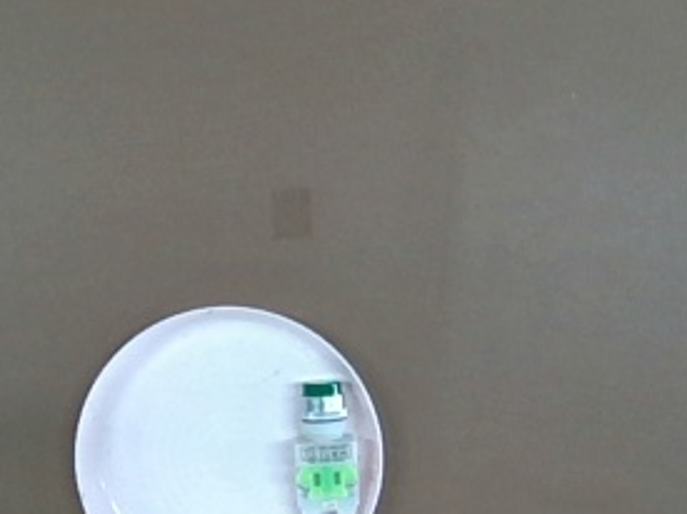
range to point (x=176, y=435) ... 58.1 cm.
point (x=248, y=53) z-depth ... 59.3 cm.
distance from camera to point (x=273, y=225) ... 58.9 cm.
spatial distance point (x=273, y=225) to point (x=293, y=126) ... 6.0 cm.
